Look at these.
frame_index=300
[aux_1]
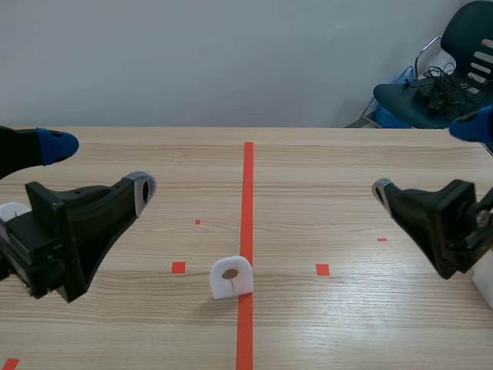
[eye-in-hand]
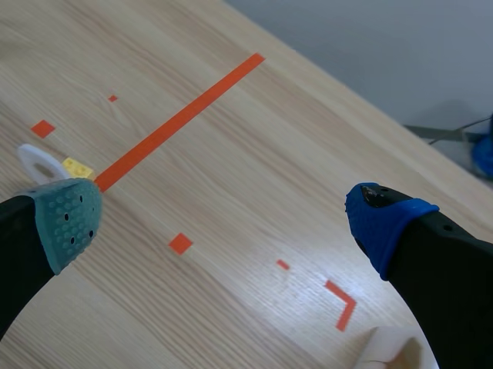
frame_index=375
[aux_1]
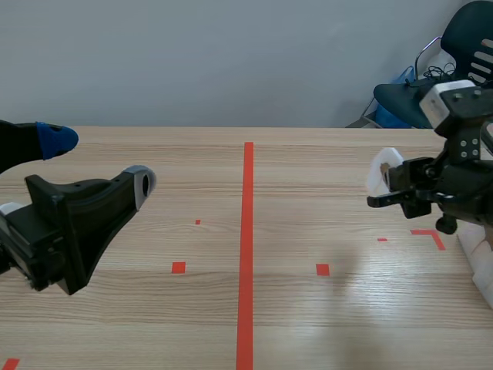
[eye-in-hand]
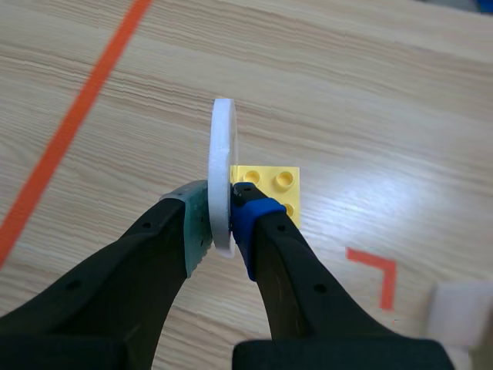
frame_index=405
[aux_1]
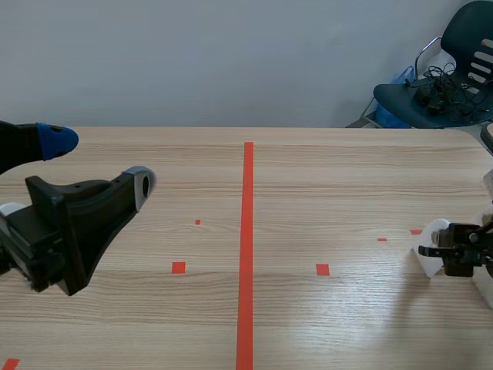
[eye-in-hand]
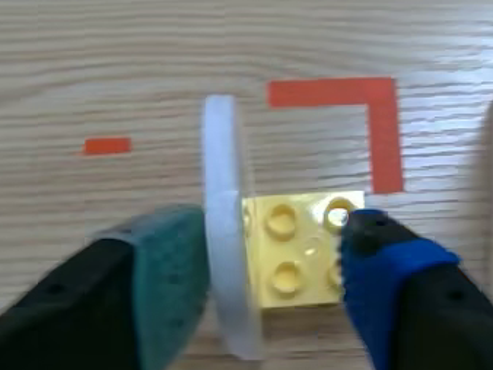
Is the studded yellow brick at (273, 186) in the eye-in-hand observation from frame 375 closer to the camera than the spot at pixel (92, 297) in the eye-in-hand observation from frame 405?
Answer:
No
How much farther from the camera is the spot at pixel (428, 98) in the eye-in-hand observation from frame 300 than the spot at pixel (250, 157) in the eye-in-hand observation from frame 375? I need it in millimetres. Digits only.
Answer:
1072
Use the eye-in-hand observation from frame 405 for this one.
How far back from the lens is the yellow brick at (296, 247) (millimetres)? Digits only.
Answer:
159
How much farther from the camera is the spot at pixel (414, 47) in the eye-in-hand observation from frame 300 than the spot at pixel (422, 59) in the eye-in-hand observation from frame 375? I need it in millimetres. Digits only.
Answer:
758
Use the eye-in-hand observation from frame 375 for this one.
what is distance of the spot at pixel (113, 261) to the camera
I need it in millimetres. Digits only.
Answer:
70
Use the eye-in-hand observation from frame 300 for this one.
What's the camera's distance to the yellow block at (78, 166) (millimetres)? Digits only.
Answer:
338
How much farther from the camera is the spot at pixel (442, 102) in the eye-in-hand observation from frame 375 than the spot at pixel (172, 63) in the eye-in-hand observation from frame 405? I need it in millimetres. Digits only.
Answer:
104
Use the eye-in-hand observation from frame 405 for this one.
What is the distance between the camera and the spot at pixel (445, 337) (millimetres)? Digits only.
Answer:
75
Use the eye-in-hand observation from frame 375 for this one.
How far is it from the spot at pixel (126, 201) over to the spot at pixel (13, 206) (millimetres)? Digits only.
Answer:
96
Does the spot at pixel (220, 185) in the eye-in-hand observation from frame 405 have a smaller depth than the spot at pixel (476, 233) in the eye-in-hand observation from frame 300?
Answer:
Yes
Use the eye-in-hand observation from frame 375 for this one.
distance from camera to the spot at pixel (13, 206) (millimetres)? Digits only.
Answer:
259
